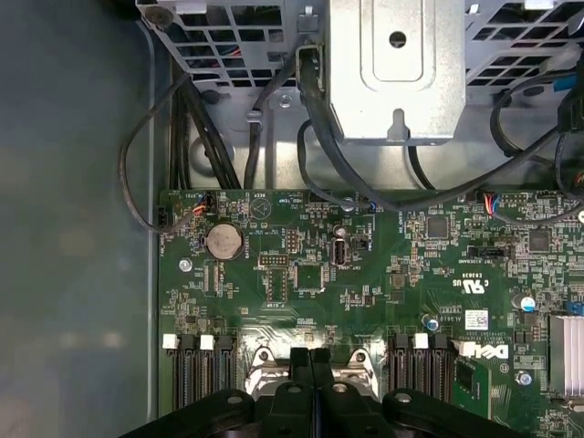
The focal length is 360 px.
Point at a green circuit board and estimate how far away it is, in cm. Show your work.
Location: (286, 269)
Edges: (159, 308), (549, 316)
Size in pixels = √((549 - 159)² + (316 - 308)²) = 390 px
Actual size ≈ 22.5 cm
Depth = focal length × actual size / size in pixels = 360 × 22.5 / 390 = 20.8 cm
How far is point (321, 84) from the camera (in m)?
0.142
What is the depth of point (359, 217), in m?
0.210
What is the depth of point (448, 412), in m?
0.099
